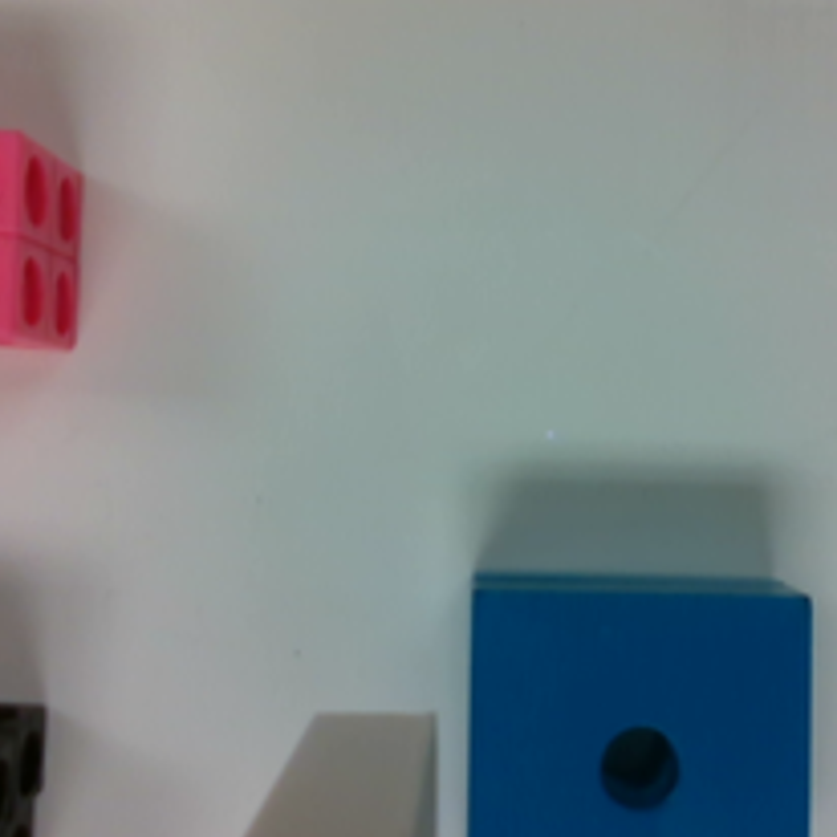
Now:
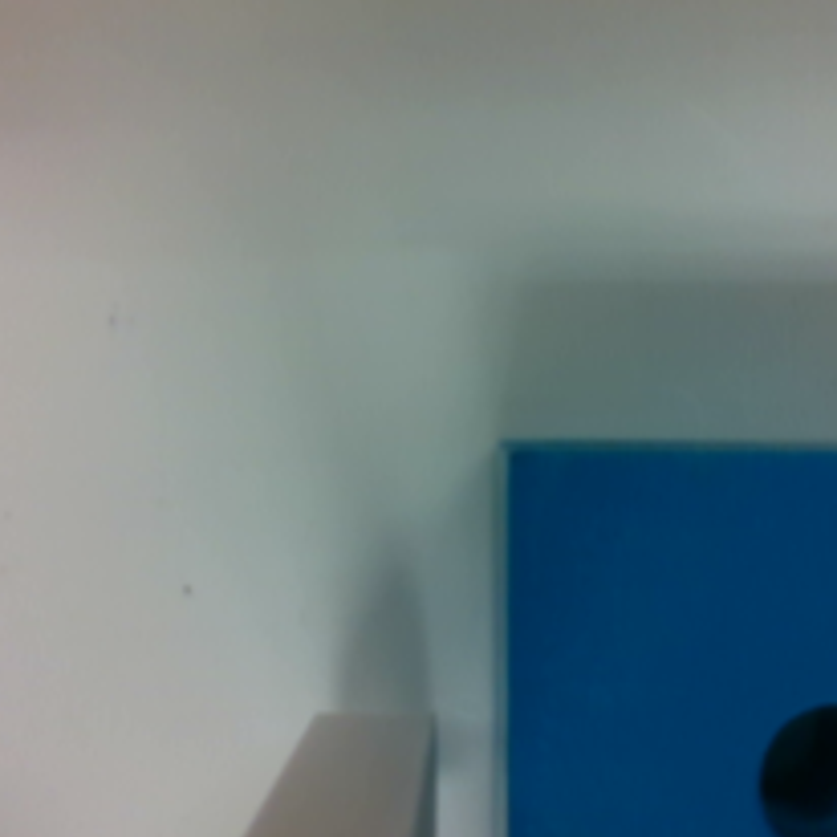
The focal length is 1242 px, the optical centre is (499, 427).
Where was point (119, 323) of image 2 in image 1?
[261, 500]
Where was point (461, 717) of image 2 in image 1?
[450, 730]
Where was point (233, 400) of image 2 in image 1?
[323, 545]
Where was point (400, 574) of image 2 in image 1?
[416, 647]
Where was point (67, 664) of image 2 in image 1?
[227, 694]
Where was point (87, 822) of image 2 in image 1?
[236, 785]
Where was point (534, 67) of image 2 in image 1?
[498, 357]
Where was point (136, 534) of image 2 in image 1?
[267, 621]
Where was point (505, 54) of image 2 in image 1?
[482, 350]
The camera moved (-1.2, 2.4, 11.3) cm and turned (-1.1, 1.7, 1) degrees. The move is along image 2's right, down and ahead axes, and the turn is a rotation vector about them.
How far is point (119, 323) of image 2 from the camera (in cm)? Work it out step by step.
Same point in image 1: (261, 500)
Lens distortion: small
Corrected for the turn = (261, 500) rotated by (1.1, -1.7, -1) degrees = (224, 481)
Disparity in y = 481 - 323 = 158 px
Pixels from centre = 481 - 427 = 54 px
Depth = (focal length * move down - pixels from centre * move ahead) / disparity = (1242 * 2.4 - 54 * 11.3) / 158 = (2980.8 - 610.2) / 158 = 2370.6 / 158 = 15.0 cm
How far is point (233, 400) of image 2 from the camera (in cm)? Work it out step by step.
Same point in image 1: (323, 545)
Lens distortion: small
Corrected for the turn = (323, 545) rotated by (1.1, -1.7, -1) degrees = (287, 525)
Disparity in y = 525 - 400 = 125 px
Pixels from centre = 525 - 427 = 98 px
Depth = (focal length * move down - pixels from centre * move ahead) / disparity = (1242 * 2.4 - 98 * 11.3) / 125 = (2980.8 - 1107.4) / 125 = 1873.4 / 125 = 15.0 cm
